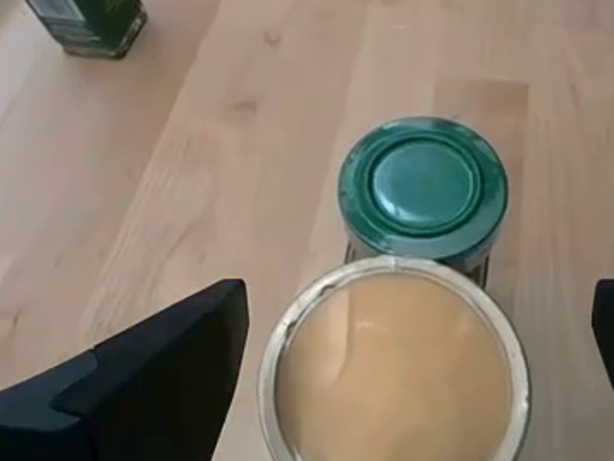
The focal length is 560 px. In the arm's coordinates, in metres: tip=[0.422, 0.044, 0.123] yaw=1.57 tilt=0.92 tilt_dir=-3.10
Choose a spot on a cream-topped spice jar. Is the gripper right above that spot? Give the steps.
Cream-topped spice jar: at (394, 391)
Where the gripper would land: (417, 340)
Offset right in the image ≈ -0.005 m
Offset up in the image ≈ -0.010 m
Image right, in the arm's axes = (cos(yaw), sin(yaw)) = (cos(1.57), sin(1.57)) = (0.001, 1.000)
Image up, in the arm's axes = (-sin(yaw), cos(yaw)) = (-1.000, 0.001)
Move = offset right · image right + offset up · image up = -0.005 · (0.001, 1.000) + (-0.010) · (-1.000, 0.001) = (0.010, -0.005) m
New position = tip + move = (0.422, 0.044) + (0.010, -0.005) = (0.432, 0.039) m
Distance to move = √(0.010² + (-0.005)²) = 0.011 m
Lined up (within 0.02 m)? 0.011 < 0.02, so yes
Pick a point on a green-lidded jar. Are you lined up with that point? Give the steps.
Green-lidded jar: at (422, 188)
Where the gripper would land: (417, 340)
Offset right in the image ≈ 0.003 m
Offset up in the image ≈ 0.041 m
Image right, in the arm's axes = (cos(yaw), sin(yaw)) = (cos(1.57), sin(1.57)) = (0.001, 1.000)
Image up, in the arm's axes = (-sin(yaw), cos(yaw)) = (-1.000, 0.001)
Move = offset right · image right + offset up · image up = 0.003 · (0.001, 1.000) + 0.041 · (-1.000, 0.001) = (-0.041, 0.003) m
New position = tip + move = (0.422, 0.044) + (-0.041, 0.003) = (0.381, 0.047) m
Distance to move = √((-0.041)² + 0.003²) = 0.041 m
Lined up (within 0.02 m)? 0.041 ≥ 0.02, so no
